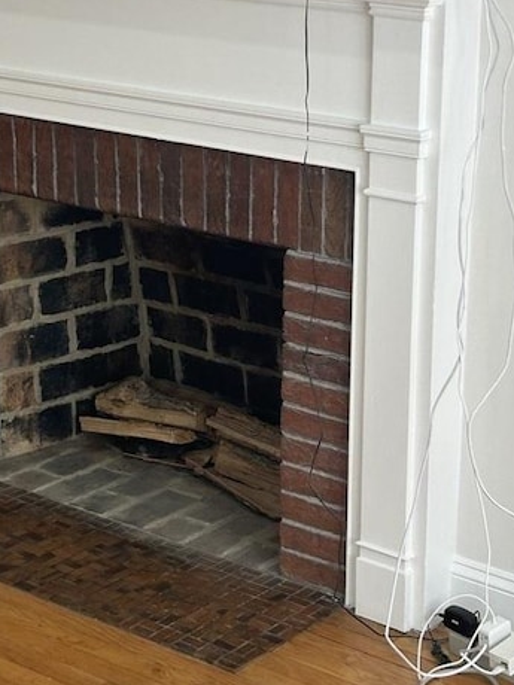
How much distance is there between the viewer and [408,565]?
310 centimetres

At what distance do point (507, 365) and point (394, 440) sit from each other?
0.25 meters

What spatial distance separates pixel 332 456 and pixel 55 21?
1.06 m

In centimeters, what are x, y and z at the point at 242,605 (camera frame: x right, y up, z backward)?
(-3, -51, -323)

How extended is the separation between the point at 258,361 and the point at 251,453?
0.24 metres

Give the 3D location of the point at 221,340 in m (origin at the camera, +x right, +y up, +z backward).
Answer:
(-0.09, 0.01, -3.93)

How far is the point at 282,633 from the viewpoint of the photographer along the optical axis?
10.3 ft

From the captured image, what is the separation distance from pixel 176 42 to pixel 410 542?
1.06 metres

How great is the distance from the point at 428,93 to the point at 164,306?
1.36m

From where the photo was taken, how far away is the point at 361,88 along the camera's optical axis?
2919 mm

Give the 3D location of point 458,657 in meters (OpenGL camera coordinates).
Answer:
(0.37, -0.58, -3.04)

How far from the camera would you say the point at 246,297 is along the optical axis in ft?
12.5

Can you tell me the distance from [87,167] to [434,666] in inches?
49.0

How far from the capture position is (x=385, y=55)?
2.86 metres

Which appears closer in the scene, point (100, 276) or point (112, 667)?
point (112, 667)

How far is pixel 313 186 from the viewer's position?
3058 mm

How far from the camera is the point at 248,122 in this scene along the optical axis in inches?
122

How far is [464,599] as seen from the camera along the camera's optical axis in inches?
126

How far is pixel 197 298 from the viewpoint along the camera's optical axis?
155 inches

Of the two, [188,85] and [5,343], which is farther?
[5,343]

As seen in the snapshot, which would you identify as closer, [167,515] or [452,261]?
[452,261]
